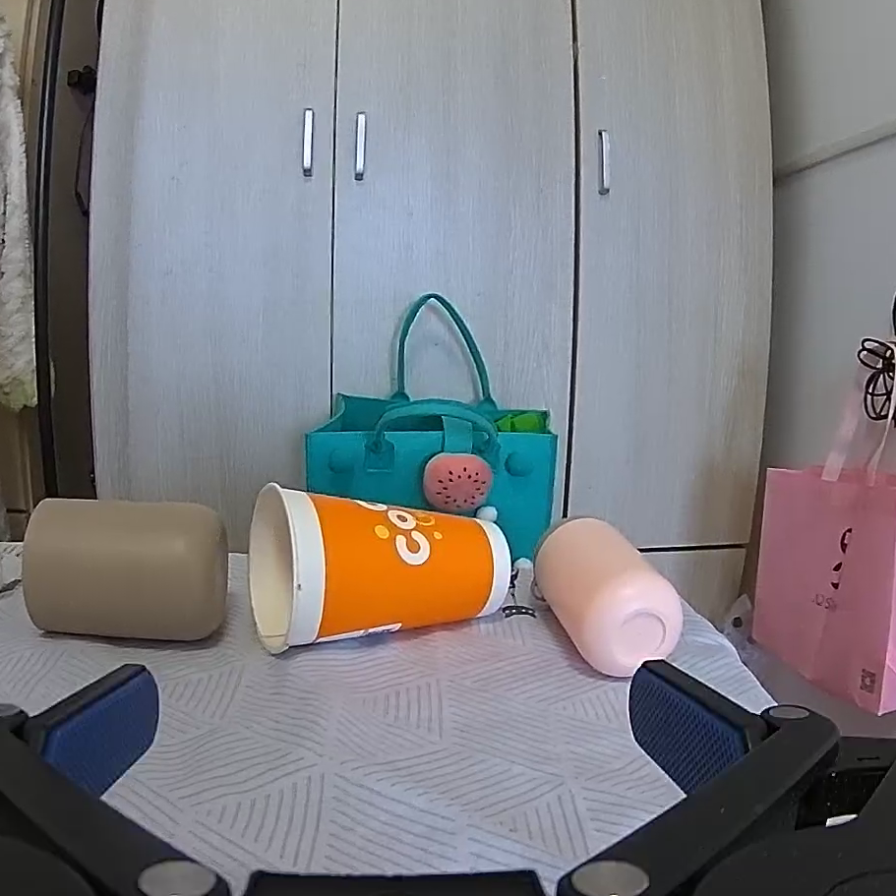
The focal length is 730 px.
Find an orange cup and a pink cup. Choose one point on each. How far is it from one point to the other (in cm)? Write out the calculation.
Orange cup: at (382, 570), depth: about 37.1 cm
Pink cup: at (608, 595), depth: about 34.8 cm
Gap across the image: about 11.2 cm
Depth gap = 37.1 - 34.8 = 2.3 cm
Total distance = sqrt(gap across the image^2 + depth gap^2) = sqrt(11.2^2 + 2.3^2) = 11.4 cm
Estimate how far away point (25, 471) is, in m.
1.115
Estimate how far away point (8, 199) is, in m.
0.839
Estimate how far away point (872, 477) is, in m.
0.722
